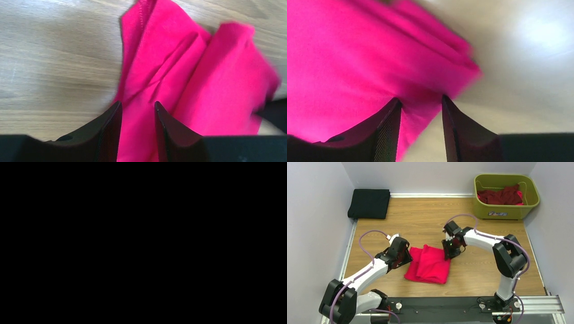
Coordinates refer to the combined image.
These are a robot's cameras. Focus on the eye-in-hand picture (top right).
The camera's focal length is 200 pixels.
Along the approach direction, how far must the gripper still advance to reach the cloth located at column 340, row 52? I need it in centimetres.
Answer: Around 1.7 cm.
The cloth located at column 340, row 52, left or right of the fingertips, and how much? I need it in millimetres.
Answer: Left: 53 mm.
